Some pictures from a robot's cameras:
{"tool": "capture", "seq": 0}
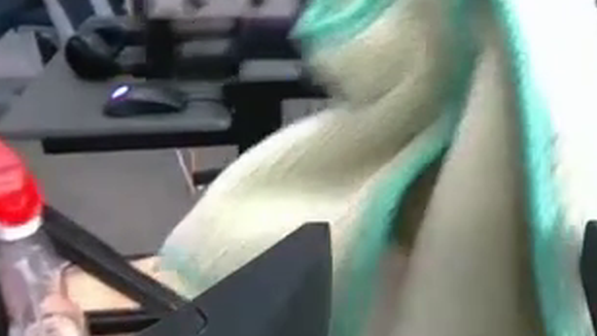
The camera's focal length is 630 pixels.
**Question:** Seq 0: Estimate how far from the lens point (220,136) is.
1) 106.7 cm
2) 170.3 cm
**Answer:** 1) 106.7 cm

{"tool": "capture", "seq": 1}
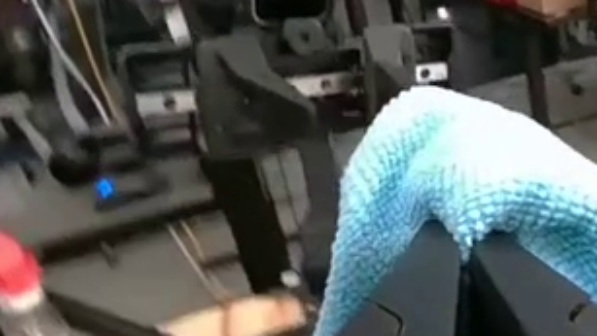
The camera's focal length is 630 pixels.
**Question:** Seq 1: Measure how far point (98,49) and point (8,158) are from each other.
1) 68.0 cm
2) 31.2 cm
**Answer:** 1) 68.0 cm

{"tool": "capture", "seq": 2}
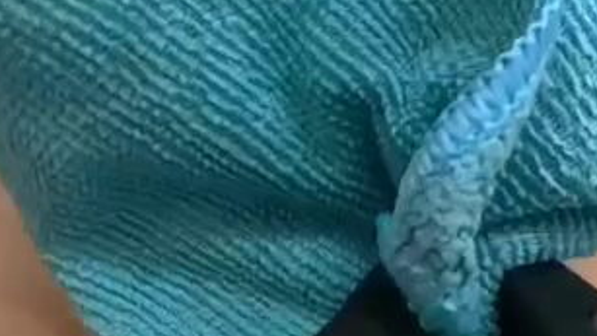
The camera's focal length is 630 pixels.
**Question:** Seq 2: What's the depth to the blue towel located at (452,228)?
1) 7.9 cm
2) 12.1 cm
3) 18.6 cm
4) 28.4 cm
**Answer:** 1) 7.9 cm

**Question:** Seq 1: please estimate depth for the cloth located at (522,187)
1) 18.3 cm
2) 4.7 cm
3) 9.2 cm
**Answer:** 3) 9.2 cm

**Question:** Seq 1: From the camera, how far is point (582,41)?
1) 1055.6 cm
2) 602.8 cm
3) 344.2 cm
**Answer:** 3) 344.2 cm

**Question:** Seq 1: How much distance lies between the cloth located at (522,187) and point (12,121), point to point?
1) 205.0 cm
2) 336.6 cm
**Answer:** 2) 336.6 cm

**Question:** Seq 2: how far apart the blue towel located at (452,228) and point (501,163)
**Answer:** 1.2 cm

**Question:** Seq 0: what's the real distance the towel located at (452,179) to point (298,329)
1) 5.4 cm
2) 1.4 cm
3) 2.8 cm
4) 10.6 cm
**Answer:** 1) 5.4 cm

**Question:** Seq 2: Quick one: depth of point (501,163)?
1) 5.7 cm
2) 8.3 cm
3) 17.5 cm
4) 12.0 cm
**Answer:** 2) 8.3 cm

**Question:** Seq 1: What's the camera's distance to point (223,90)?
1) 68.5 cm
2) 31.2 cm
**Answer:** 2) 31.2 cm

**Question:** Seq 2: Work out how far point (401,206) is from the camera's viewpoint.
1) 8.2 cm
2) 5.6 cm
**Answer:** 1) 8.2 cm

